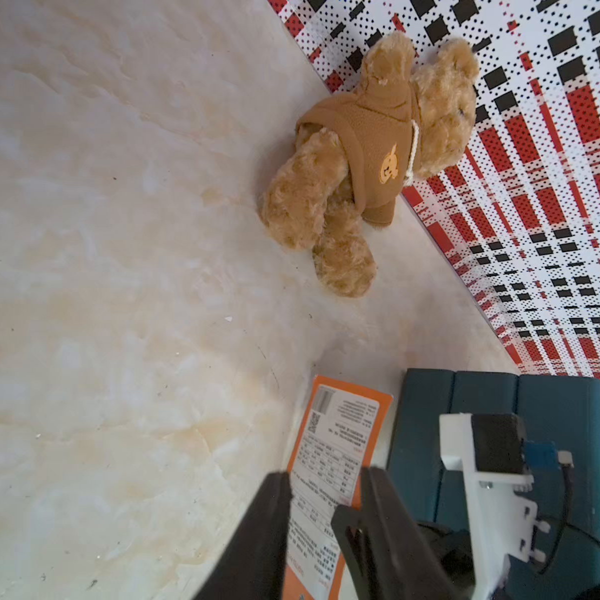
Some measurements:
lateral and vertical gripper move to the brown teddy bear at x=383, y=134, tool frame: 66 mm to the right, 71 mm up
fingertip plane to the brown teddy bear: 316 mm
